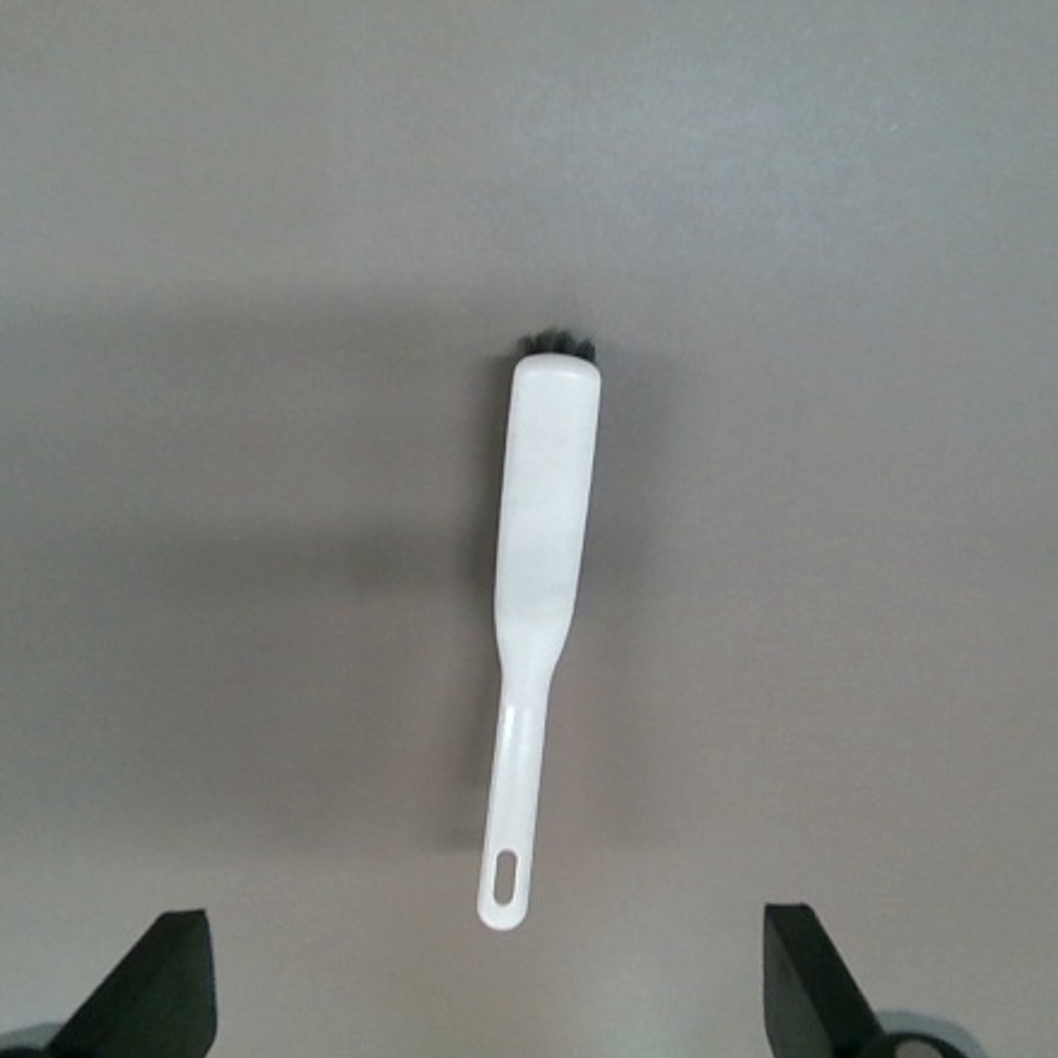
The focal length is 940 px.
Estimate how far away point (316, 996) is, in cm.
58.5
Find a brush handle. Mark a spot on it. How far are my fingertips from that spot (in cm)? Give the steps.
Where the fingertips would meet: at (489, 921), depth ≈ 16.4 cm
Brush handle: at (521, 721), depth ≈ 46.1 cm
Forward = object depth - fingertip depth = 46.1 - 16.4 = 29.7 cm
Right of the fingertips ≈ -0.4 cm
Down from the fingertips ≈ 0.9 cm
Straight-line distance = √(forward² + right² + down²) = √(29.7² + (-0.4)² + 0.9²) = 29.7 cm
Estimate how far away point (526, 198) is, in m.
0.421
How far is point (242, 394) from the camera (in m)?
0.453
